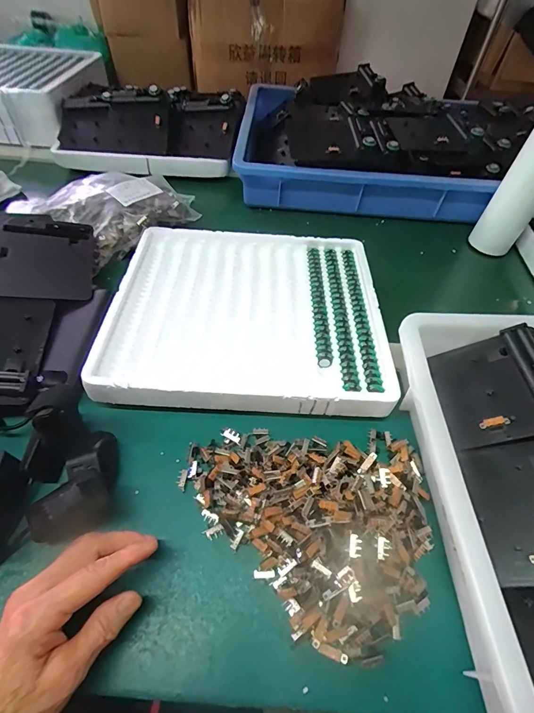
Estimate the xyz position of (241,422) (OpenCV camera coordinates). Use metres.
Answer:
(-0.027, 0.070, 0.379)

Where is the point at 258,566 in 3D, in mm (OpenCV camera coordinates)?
(-7, 172, 295)

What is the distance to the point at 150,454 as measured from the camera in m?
0.350

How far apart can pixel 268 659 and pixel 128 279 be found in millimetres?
410

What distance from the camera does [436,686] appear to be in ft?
0.848

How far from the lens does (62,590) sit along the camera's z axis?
23.1 centimetres

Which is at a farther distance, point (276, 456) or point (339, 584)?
point (276, 456)

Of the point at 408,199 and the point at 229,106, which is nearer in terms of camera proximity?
the point at 408,199

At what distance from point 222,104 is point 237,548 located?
732 millimetres

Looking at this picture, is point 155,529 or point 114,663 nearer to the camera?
point 114,663

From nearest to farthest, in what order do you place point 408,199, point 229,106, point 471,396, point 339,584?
point 339,584, point 471,396, point 408,199, point 229,106

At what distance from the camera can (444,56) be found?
1654 millimetres

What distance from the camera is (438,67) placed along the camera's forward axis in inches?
66.03

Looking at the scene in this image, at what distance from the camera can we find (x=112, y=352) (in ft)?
1.295

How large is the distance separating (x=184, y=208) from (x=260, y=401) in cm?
36.6

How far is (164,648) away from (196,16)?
1960 millimetres

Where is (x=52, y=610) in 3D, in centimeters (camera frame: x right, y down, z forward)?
(-13.2, 15.7, 22.2)

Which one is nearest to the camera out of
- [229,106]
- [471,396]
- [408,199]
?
[471,396]

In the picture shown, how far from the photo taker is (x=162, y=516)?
12.55 inches

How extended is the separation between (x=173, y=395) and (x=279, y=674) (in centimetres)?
23.4

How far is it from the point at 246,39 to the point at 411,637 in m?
1.980

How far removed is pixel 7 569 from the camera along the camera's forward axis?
290 mm

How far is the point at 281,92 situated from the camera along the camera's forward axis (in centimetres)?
78.0
